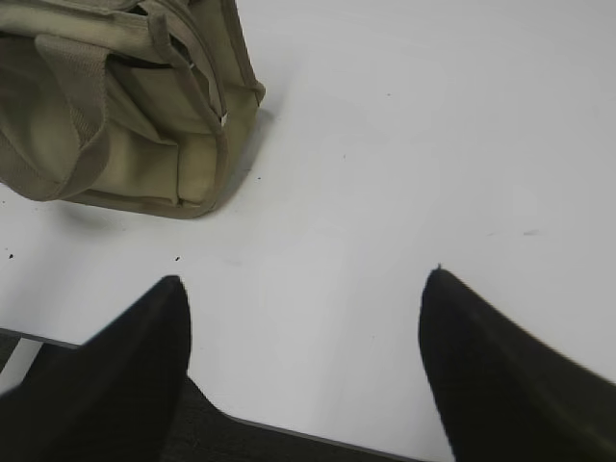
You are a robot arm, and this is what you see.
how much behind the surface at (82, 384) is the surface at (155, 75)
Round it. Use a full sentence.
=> The range offset of the surface at (155, 75) beyond the surface at (82, 384) is 22 centimeters.
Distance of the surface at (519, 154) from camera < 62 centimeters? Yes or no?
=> Yes
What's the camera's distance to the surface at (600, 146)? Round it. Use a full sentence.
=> The surface at (600, 146) has a depth from the camera of 43 centimeters.
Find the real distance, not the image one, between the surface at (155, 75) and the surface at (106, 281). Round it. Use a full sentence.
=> A string stretched from the surface at (155, 75) to the surface at (106, 281) would measure 18 centimeters.
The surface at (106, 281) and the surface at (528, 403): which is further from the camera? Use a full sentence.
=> Comparing the surface at (106, 281) with the surface at (528, 403), the object at greater depth is the surface at (106, 281).
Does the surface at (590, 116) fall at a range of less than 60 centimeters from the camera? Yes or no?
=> Yes
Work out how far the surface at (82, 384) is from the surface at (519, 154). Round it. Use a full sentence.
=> The Euclidean distance from the surface at (82, 384) to the surface at (519, 154) measures 43 centimeters.
